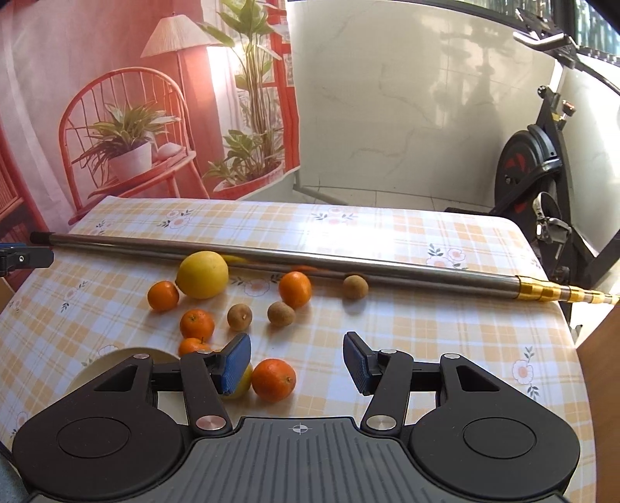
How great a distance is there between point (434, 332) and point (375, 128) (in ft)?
3.921

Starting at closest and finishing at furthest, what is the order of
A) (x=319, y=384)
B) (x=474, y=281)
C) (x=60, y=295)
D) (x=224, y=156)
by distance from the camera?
(x=319, y=384)
(x=474, y=281)
(x=60, y=295)
(x=224, y=156)

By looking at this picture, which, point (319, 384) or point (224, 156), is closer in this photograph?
point (319, 384)

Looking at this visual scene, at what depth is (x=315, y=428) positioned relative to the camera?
0.186 feet

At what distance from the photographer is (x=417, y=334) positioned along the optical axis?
28.3cm

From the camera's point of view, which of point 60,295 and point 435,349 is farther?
point 60,295

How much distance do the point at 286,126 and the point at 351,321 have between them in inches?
40.44

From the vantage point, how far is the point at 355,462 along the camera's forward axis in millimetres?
46

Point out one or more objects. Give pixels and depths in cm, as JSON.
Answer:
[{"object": "cloth", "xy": [426, 341], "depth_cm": 27.6}, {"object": "pole", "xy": [310, 259], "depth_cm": 34.1}]

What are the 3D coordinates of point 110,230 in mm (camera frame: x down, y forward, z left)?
(-82, 492, 377)

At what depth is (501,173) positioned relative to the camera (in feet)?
3.261

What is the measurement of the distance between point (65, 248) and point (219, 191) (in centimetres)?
64.1

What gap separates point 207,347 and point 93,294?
0.813 feet

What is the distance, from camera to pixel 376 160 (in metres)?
1.315

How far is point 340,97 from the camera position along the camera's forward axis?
3.729ft

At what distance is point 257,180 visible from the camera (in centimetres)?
111.3

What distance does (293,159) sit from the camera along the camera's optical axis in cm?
121.4

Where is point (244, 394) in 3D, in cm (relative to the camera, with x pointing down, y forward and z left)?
(11.8, 25.3, 5.0)
